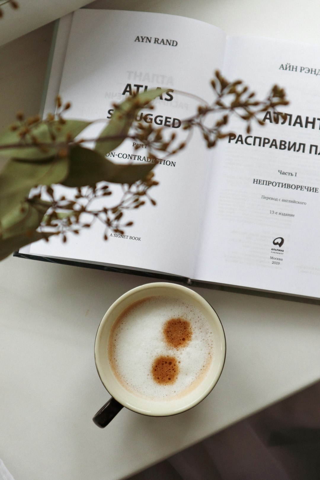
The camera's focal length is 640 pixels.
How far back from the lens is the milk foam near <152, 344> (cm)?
It's 46.5 centimeters away.
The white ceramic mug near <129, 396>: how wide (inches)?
Looks like 3.6 inches.
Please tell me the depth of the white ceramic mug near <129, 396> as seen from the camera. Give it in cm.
45.6 centimeters.
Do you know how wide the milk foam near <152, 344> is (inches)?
About 3.0 inches.
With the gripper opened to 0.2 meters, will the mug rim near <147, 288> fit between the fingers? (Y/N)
Y
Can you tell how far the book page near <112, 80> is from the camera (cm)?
49.5 centimeters.
